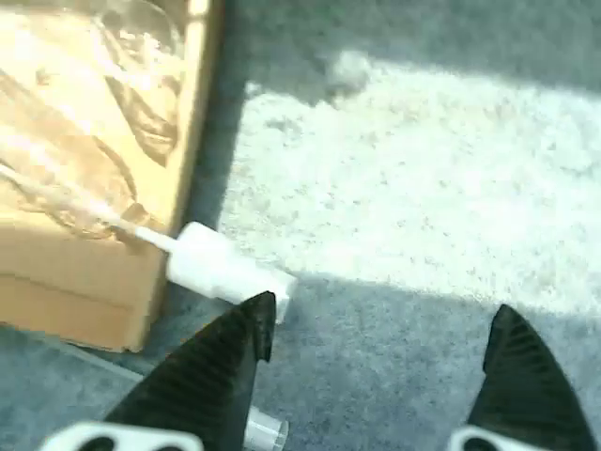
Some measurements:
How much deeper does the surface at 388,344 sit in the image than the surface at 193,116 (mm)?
42
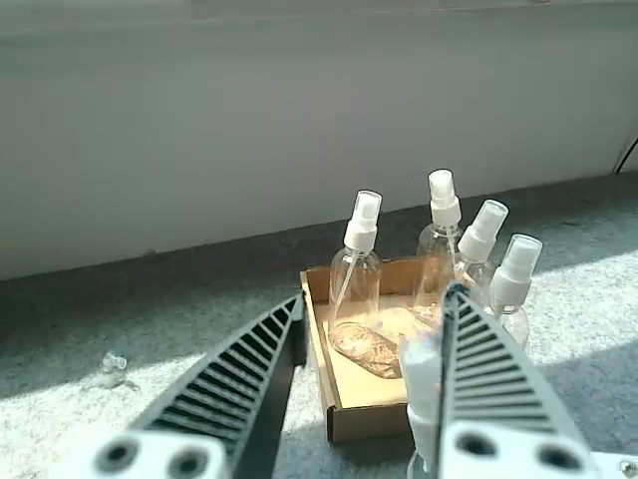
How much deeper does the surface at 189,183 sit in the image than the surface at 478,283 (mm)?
146
